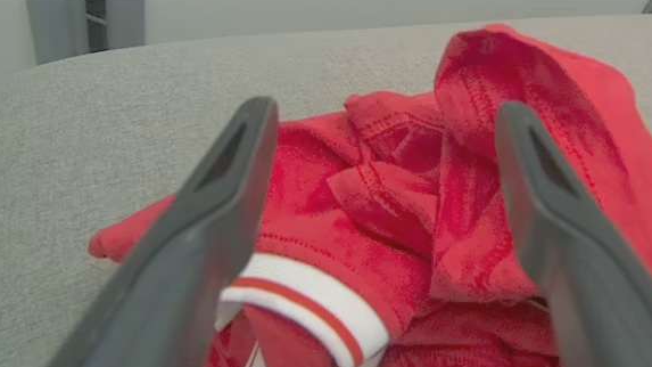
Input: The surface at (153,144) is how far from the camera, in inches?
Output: The surface at (153,144) has a depth from the camera of 13 inches.
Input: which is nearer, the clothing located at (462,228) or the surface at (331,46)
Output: Of the surface at (331,46) and the clothing located at (462,228), the one nearer the lens is the clothing located at (462,228).
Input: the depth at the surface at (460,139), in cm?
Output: From the lens, the surface at (460,139) is about 18 centimeters away.
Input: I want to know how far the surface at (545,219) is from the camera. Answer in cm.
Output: The depth of the surface at (545,219) is 8 centimeters.
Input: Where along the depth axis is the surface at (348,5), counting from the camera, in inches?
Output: Relative to the camera, the surface at (348,5) sits at a depth of 31 inches.
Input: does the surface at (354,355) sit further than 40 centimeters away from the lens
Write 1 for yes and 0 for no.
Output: 0
